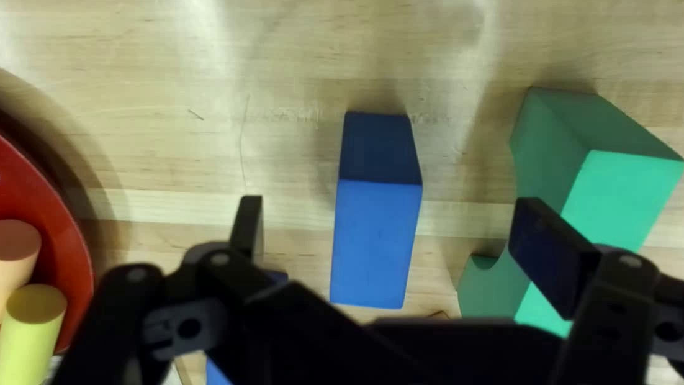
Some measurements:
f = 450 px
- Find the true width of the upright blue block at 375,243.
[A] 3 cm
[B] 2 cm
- [A] 3 cm
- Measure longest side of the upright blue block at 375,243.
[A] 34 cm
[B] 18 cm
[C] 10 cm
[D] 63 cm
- [C] 10 cm
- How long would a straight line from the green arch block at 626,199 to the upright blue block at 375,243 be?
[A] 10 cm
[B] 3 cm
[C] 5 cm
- [A] 10 cm
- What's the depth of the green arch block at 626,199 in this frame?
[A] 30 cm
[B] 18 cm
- [B] 18 cm
